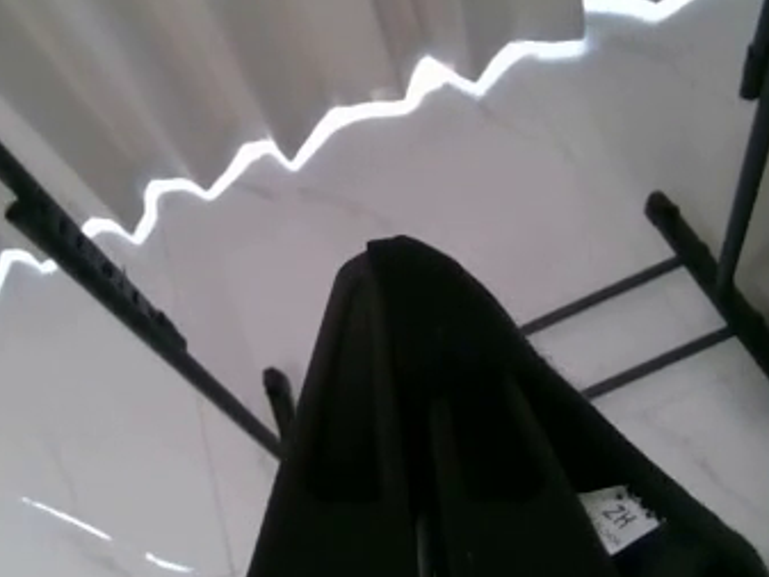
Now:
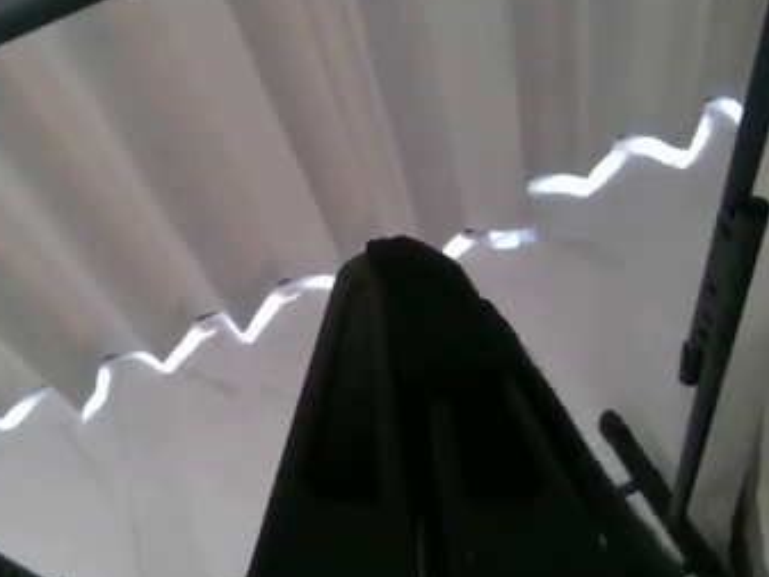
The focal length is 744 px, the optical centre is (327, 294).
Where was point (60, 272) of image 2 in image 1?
[103, 73]
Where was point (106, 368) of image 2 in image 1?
[153, 195]
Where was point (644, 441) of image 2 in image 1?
[691, 218]
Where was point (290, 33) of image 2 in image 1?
out of view
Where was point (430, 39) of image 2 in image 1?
out of view
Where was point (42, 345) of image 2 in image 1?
[88, 156]
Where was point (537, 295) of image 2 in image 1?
[584, 96]
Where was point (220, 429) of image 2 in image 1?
[265, 238]
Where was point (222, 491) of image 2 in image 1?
[270, 293]
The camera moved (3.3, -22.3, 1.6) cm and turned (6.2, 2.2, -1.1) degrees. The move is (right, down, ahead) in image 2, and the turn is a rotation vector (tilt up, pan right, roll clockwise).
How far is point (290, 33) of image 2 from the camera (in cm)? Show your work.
In image 1: out of view, so can't triangulate
Depth ≈ 106.2 cm
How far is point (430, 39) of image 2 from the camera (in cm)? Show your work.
In image 1: out of view, so can't triangulate
Depth ≈ 115.6 cm
